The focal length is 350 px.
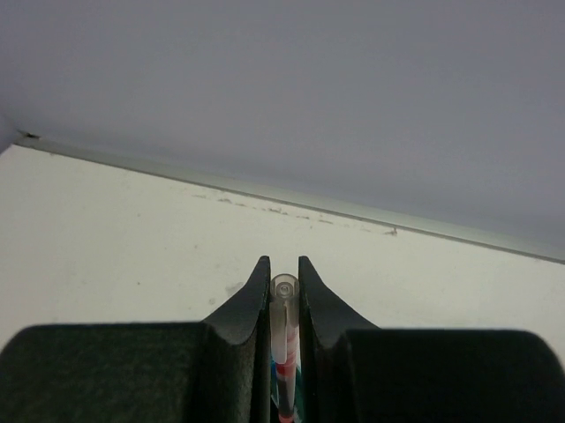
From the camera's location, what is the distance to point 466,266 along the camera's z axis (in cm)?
41.4

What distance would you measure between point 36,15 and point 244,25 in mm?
271

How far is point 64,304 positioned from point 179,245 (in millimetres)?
148

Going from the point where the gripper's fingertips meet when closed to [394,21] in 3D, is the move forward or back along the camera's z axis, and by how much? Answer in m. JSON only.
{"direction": "forward", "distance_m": 0.145}

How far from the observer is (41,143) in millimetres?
609

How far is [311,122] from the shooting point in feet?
1.342

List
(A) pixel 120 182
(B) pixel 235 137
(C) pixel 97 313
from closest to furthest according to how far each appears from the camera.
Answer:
(C) pixel 97 313 → (B) pixel 235 137 → (A) pixel 120 182

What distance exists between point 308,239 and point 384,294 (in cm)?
11.6

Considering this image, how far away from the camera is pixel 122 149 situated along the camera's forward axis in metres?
0.573

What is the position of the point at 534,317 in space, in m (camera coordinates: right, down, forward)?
(0.266, 0.109, 0.372)

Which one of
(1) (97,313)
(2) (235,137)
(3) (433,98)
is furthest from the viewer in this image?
(2) (235,137)

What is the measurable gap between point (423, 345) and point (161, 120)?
516mm

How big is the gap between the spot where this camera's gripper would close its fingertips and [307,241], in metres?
0.299

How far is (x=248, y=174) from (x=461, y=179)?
289 mm

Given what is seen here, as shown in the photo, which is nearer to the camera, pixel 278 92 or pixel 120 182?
pixel 278 92

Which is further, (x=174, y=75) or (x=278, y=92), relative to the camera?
(x=174, y=75)

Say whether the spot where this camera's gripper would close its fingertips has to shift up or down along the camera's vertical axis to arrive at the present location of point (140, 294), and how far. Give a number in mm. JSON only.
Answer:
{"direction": "down", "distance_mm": 75}

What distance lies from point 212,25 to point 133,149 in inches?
11.46

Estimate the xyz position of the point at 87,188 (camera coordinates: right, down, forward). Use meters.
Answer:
(-0.307, -0.044, 0.524)

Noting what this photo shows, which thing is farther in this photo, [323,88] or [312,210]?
[312,210]

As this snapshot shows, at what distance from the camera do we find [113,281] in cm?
42.5

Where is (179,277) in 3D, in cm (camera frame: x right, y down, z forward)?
(-13.5, 7.4, 42.5)

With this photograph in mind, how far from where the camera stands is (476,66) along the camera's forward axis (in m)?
0.303

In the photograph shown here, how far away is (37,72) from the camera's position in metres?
0.492

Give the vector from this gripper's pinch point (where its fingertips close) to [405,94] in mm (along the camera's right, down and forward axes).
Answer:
(117, -140, 196)

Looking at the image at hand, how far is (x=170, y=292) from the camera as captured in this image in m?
0.413

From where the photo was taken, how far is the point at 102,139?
0.572 metres
